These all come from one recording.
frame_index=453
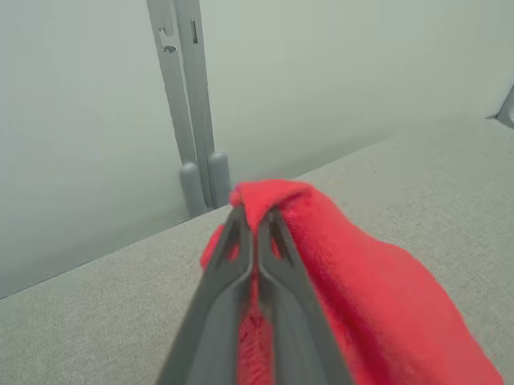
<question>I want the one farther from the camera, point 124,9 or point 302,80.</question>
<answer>point 302,80</answer>
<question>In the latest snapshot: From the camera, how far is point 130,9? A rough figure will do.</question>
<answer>approx. 476 millimeters</answer>
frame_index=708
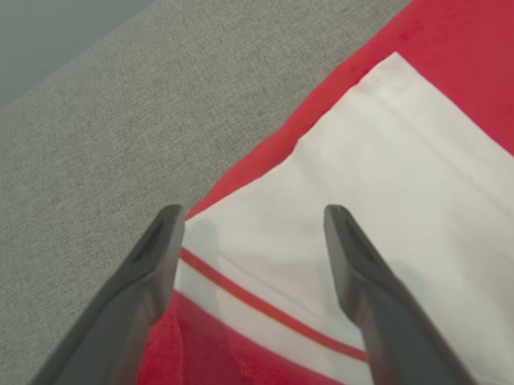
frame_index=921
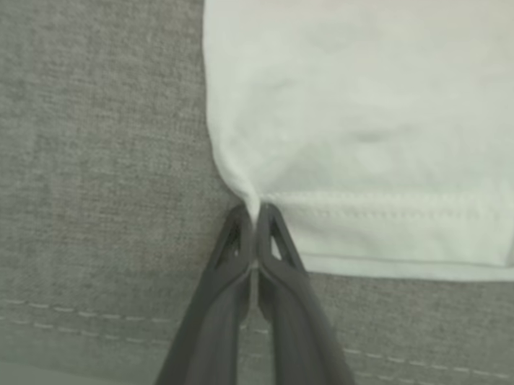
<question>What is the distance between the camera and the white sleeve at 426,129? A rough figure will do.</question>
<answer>approx. 92 millimeters</answer>
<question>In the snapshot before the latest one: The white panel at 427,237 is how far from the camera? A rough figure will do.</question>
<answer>approx. 136 millimeters</answer>
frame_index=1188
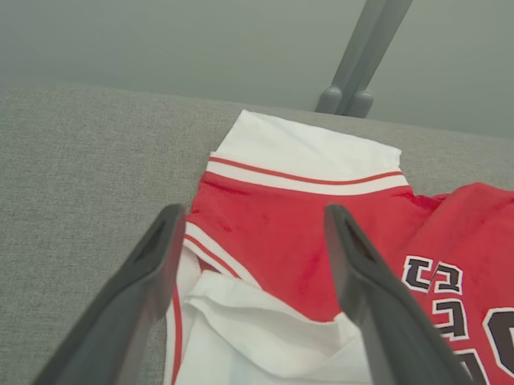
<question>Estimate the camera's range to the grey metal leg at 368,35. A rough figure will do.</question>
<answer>approx. 599 millimeters</answer>
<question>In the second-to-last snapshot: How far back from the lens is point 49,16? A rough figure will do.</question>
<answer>approx. 82 millimeters</answer>
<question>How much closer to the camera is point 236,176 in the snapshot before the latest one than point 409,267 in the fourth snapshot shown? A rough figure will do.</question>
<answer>141 millimeters</answer>
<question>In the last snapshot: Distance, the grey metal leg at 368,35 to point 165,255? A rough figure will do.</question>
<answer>approx. 621 millimeters</answer>
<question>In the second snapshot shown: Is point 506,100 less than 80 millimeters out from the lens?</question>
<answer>no</answer>
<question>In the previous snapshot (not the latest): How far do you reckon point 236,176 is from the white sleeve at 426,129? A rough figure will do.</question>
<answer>approx. 50 millimeters</answer>
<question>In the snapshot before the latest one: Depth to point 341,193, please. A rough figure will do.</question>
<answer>approx. 94 millimeters</answer>
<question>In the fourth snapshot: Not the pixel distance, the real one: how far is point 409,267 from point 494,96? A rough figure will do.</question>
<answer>approx. 651 millimeters</answer>
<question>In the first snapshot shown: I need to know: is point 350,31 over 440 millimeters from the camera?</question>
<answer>yes</answer>
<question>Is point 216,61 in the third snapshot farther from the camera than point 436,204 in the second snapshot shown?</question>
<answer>no</answer>
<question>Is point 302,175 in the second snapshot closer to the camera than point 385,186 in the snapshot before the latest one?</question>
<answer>no</answer>
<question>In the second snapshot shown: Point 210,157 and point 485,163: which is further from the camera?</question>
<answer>point 210,157</answer>
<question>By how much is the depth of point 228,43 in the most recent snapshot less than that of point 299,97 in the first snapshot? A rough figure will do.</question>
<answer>155 millimeters</answer>
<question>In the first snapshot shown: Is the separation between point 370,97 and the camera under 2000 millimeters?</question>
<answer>yes</answer>
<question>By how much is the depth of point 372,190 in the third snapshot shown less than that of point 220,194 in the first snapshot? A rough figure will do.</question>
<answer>683 millimeters</answer>
